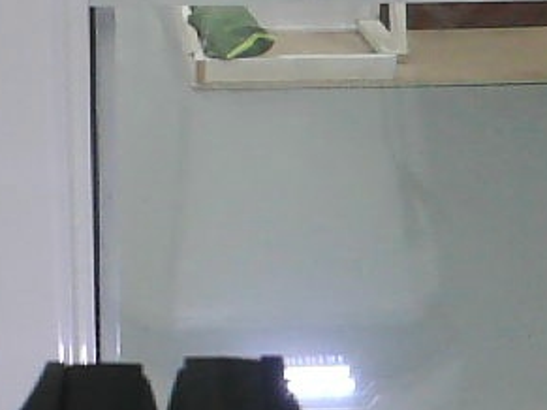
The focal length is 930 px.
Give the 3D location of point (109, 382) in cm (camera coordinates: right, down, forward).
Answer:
(-1.8, 2.0, 10.4)

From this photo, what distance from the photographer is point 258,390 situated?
0.335 feet

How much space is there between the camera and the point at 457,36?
0.588 m

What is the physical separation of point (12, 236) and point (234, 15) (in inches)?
8.00

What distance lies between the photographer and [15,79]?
1.794 feet

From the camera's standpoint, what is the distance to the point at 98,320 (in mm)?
643

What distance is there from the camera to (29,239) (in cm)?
60.0

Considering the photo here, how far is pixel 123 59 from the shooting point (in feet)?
1.898

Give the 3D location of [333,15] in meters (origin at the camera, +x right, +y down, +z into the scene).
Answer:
(0.036, -0.115, 0.574)

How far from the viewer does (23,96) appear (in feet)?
1.812

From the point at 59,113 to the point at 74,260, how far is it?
0.340ft

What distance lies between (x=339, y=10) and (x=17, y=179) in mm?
226

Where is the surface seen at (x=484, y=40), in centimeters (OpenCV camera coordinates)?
(12.7, -10.1, 59.1)

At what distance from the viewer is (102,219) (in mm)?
601

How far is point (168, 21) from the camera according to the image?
1.865 ft
